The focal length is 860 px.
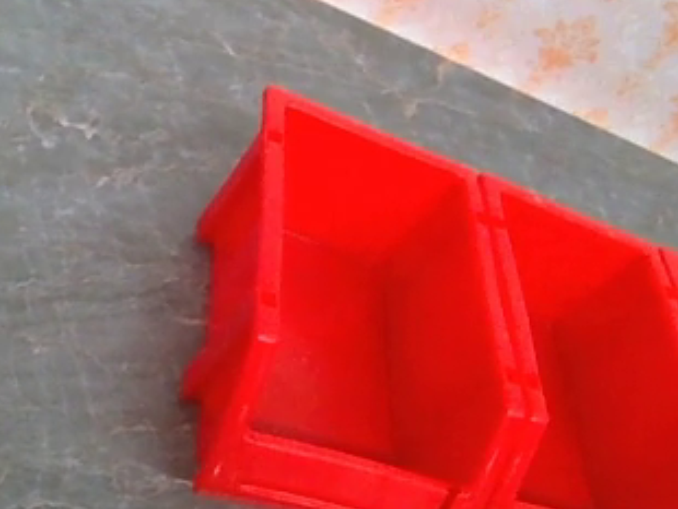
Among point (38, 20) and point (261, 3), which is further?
point (261, 3)

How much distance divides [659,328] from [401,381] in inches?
5.46

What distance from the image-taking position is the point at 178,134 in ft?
1.524

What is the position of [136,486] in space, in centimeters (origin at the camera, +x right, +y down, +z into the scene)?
(-8.0, 9.2, 33.2)

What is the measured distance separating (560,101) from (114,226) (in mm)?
456

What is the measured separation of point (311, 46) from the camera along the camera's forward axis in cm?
58.5

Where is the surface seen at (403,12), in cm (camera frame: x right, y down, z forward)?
(4.7, -18.5, 66.9)

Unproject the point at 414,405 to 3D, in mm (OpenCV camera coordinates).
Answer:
(34, 70, 407)

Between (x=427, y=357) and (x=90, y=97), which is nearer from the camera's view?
(x=427, y=357)

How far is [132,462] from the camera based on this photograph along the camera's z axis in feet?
1.105

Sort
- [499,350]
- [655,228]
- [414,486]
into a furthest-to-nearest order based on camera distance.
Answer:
[655,228] → [499,350] → [414,486]

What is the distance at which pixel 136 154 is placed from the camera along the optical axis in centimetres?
43.8

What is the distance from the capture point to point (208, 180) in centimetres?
45.6

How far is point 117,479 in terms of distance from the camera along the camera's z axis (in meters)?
0.329

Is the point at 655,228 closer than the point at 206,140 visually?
No

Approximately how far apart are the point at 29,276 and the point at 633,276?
0.316 metres

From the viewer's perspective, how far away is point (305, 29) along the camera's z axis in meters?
0.595

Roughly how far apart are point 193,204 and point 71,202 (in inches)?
2.64

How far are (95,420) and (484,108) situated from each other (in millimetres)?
418

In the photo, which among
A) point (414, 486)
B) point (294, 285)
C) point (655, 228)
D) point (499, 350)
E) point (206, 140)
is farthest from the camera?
point (655, 228)

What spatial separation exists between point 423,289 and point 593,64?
377 mm

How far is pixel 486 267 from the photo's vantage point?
0.401m

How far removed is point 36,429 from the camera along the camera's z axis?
0.322 metres
